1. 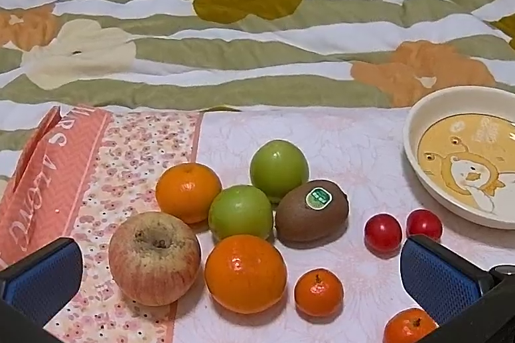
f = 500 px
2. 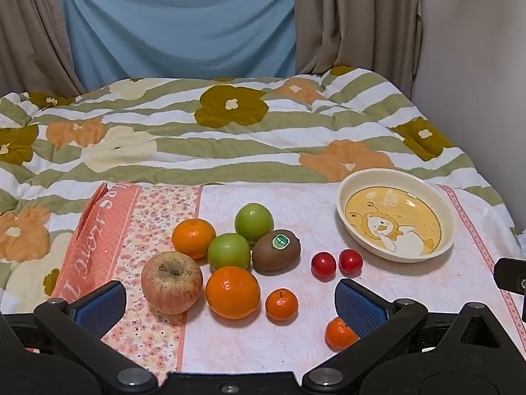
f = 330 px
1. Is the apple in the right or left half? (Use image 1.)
left
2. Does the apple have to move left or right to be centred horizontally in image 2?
right
